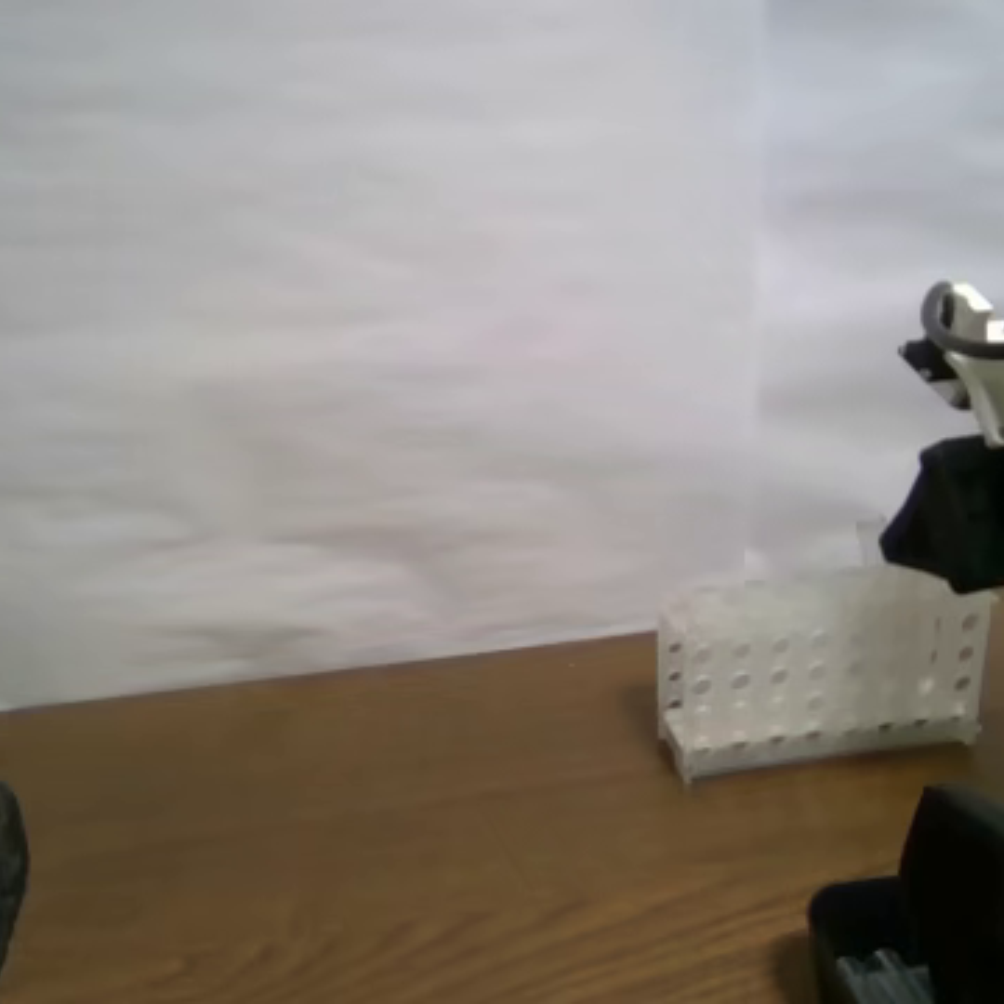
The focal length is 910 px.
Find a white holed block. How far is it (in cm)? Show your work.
Pixel: (821, 673)
Edge pixels: (657, 686), (988, 639)
Span in pixels = √((988 − 657)² + (686 − 639)²) = 334 px
Actual span ≈ 19.0 cm
Depth = focal length × actual span ÷ span in pixels = 910 × 19.0 ÷ 334 = 51.8 cm
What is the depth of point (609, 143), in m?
0.572
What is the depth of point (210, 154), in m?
0.547
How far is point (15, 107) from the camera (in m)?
0.526
